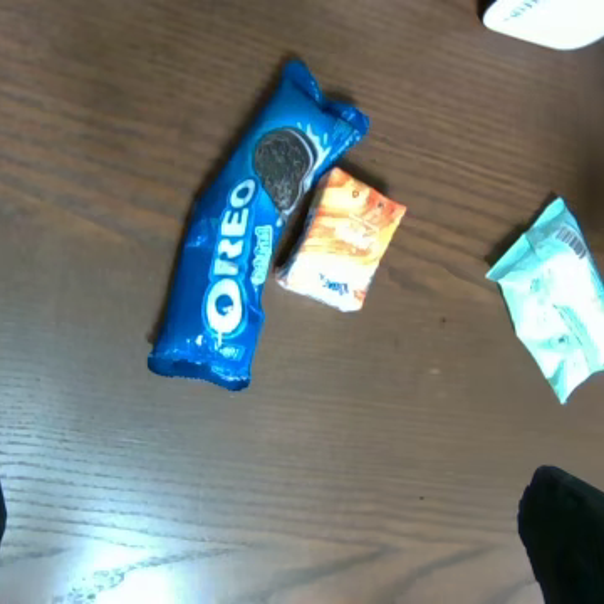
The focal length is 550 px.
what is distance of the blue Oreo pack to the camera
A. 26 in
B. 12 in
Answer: B
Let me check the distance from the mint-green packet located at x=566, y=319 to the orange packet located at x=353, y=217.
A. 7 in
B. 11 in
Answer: A
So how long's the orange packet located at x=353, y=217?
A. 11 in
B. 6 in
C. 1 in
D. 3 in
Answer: D
